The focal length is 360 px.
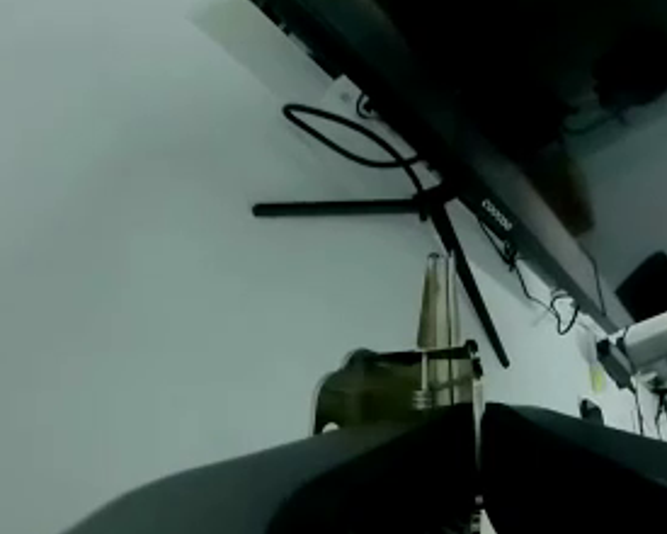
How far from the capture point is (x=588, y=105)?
201 mm

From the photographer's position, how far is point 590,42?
0.550 feet

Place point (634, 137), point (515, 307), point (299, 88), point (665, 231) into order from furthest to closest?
point (515, 307)
point (299, 88)
point (665, 231)
point (634, 137)

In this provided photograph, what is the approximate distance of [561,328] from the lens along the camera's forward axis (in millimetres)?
576

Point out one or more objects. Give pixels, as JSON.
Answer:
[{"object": "clip", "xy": [432, 331]}]

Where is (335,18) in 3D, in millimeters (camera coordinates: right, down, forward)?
(-9, -161, 218)

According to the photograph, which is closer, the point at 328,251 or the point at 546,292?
the point at 328,251

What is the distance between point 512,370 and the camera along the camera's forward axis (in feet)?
1.381

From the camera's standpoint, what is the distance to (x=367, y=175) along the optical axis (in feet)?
1.279

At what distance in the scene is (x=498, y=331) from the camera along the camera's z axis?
0.439 m

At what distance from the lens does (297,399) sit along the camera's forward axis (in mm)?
245

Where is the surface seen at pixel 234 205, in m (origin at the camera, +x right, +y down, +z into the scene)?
(-0.073, -0.043, 0.277)

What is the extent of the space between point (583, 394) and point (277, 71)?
669mm

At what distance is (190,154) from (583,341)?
74.4cm

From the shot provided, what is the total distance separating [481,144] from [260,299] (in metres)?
0.198

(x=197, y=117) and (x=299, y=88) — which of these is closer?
(x=197, y=117)

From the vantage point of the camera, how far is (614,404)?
604 mm

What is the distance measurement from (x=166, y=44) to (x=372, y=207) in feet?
0.764
